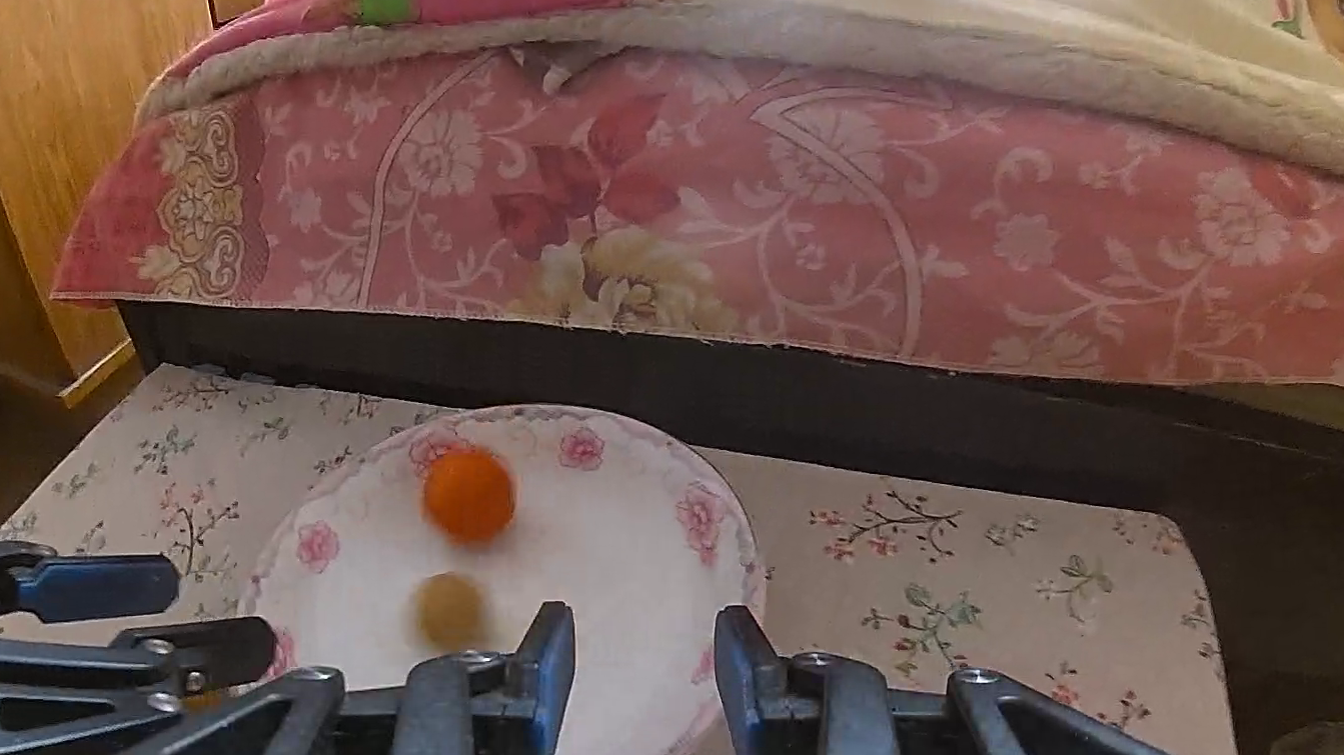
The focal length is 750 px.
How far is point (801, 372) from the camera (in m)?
0.29
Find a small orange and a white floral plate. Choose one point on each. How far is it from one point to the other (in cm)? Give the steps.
Small orange: pixel (465, 488), depth ≈ 27.2 cm
White floral plate: pixel (626, 529), depth ≈ 27.8 cm
Gap in the image plane ≈ 6.2 cm
Depth gap = 27.8 − 27.2 = 0.6 cm
Straight-line distance = √(gap in the image plane² + depth gap²) = √(6.2² + 0.6²) = 6.2 cm
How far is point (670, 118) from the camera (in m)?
0.27
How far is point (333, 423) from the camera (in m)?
0.36
